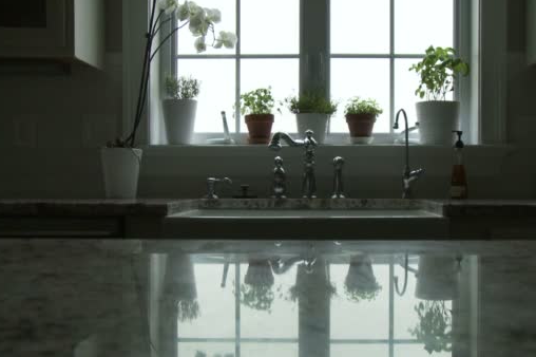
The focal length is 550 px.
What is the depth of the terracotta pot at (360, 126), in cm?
240.6
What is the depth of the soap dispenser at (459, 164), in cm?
213.5
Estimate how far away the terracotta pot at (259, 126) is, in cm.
240.8
